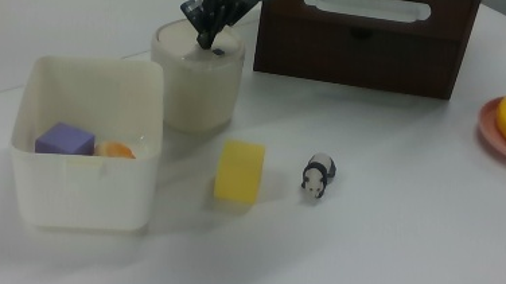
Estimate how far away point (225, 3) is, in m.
1.150
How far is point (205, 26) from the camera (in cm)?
118.0
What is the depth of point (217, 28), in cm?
119.7
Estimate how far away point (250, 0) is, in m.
0.937
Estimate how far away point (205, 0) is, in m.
1.125
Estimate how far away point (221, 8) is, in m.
1.140
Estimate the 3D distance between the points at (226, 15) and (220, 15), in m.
0.017
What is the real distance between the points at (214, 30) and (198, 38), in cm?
3.5
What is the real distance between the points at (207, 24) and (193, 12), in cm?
5.7
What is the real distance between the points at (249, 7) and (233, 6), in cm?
4.5
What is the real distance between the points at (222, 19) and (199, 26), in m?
0.040
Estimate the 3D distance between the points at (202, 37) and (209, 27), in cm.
2.8
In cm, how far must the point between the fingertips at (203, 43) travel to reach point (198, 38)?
1.8
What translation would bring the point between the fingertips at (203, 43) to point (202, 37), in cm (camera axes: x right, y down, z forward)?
-0.2, -0.8, -2.8
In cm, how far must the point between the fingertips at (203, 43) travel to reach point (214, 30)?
4.5
